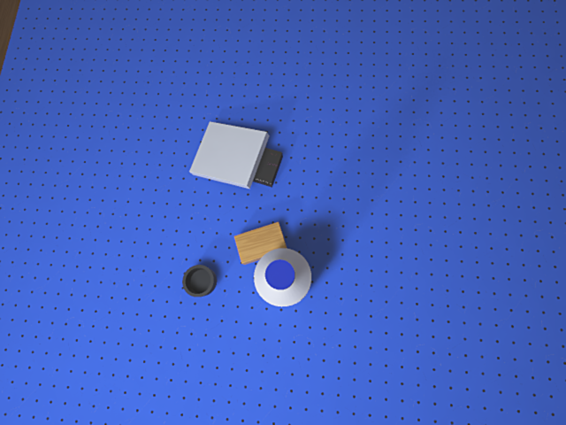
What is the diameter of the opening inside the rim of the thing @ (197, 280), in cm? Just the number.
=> 3.4
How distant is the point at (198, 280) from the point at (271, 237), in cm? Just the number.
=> 11.8
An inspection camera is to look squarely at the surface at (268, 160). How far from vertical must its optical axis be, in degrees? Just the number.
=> 0
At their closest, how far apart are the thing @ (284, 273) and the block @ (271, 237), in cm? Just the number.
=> 0.6
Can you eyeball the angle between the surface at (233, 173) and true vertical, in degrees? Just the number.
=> 77
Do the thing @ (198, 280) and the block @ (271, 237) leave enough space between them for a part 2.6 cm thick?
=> yes
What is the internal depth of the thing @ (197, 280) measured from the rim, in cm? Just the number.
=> 1.8
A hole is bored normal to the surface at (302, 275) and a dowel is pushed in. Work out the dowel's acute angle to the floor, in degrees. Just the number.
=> 36
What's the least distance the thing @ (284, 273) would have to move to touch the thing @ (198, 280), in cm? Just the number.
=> 6.4
